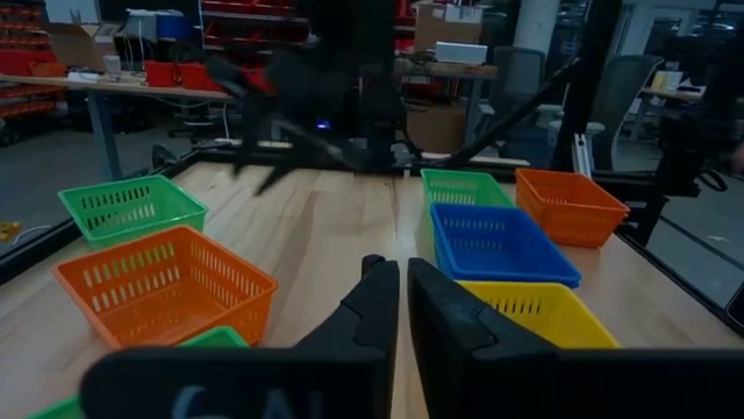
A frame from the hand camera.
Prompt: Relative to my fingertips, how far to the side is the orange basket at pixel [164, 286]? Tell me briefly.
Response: Probably 0.220 m to the left.

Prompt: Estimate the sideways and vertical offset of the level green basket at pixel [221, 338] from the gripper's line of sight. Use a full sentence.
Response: Move 0.114 m to the left and 0.109 m down to align with the level green basket at pixel [221, 338].

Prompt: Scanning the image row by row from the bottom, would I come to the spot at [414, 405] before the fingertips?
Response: Yes.

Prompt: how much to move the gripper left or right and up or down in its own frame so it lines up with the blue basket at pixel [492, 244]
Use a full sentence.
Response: It's 0.138 m to the right and 0.145 m down in the gripper's frame.

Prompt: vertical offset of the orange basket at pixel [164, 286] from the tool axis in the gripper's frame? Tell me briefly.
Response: Moving 0.139 m down aligns it.

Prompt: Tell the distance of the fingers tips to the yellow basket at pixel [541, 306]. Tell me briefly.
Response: I estimate 0.252 m.

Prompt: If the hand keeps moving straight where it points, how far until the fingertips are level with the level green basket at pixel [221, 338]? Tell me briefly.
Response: About 0.111 m along the axis.

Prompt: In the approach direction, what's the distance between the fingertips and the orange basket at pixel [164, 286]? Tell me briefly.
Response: About 0.227 m along the axis.

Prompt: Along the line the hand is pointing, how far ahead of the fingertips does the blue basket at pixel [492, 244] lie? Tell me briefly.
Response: Still 0.342 m.

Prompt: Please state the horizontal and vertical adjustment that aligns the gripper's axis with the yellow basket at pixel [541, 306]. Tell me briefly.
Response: Move 0.130 m to the right and 0.126 m down.

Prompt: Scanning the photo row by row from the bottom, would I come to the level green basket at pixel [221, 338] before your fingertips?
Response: Yes.

